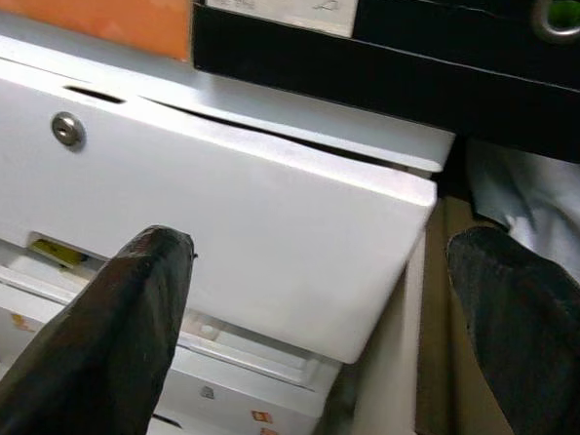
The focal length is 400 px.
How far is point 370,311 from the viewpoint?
0.775ft

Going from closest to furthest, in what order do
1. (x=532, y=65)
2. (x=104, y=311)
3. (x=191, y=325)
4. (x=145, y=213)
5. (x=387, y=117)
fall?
(x=104, y=311) < (x=532, y=65) < (x=387, y=117) < (x=145, y=213) < (x=191, y=325)

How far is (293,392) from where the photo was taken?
380mm

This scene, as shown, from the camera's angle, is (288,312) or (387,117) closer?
(387,117)

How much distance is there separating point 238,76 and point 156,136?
54 mm

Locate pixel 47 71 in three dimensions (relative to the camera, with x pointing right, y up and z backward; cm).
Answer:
(-13.3, 8.0, -21.8)

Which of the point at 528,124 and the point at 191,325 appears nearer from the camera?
the point at 528,124

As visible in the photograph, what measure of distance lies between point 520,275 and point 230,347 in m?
0.344

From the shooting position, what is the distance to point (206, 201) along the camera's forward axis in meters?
0.222

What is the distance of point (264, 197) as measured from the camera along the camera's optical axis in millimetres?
211

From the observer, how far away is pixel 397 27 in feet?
0.519

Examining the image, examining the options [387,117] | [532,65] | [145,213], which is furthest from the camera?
[145,213]

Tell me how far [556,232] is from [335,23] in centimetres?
15.8

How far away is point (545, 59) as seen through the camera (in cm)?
15.1

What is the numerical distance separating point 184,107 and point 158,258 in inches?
6.20

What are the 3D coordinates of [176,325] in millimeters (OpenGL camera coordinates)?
(-26, -24, -90)

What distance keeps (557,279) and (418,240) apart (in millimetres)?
136

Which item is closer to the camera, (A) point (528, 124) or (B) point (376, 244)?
(A) point (528, 124)

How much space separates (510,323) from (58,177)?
24.9cm

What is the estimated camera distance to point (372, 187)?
19.3 cm

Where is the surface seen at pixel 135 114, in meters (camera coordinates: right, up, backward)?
(-0.080, 0.053, -0.204)

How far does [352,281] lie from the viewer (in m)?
0.227

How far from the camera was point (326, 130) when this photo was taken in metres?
0.203
